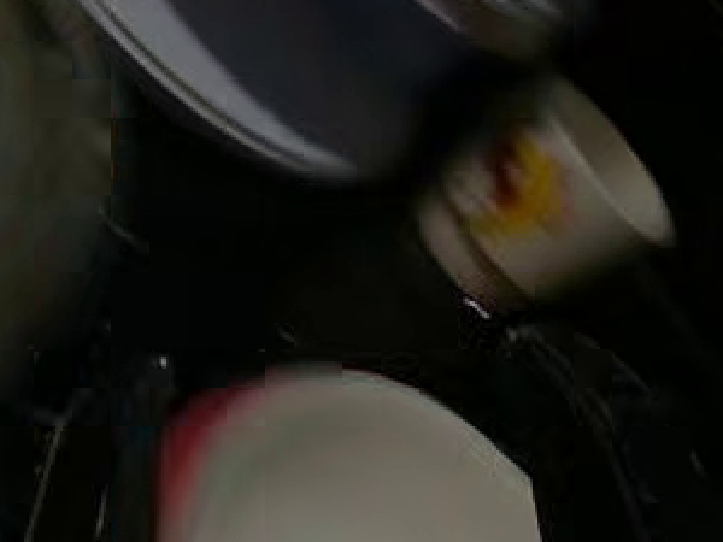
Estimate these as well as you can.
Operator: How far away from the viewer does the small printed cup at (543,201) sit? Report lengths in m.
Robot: roughly 0.42 meters
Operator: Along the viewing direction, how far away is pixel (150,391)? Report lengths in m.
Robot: roughly 0.10 meters
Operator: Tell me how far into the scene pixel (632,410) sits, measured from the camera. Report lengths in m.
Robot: roughly 0.09 meters
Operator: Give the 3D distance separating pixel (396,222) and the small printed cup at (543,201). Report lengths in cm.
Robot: roughly 6 centimeters
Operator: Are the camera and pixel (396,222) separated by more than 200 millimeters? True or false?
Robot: true
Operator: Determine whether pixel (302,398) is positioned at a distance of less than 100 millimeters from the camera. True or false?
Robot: false
